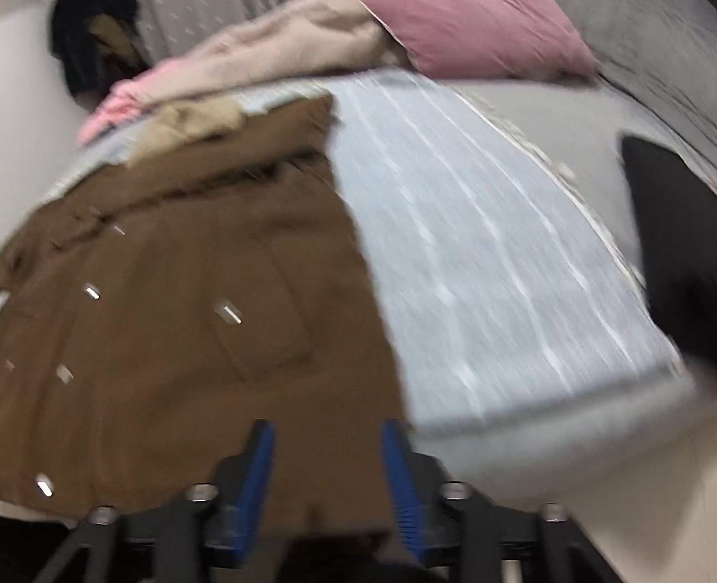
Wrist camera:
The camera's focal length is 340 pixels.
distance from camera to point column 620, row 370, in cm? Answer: about 22.4 cm
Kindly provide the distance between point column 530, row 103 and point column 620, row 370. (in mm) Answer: about 620 mm
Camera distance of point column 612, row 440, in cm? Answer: about 21.8 cm
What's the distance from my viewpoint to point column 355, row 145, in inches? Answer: about 19.0 in
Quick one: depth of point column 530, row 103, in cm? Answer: about 59.0 cm
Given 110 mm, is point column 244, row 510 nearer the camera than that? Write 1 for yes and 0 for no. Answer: 1
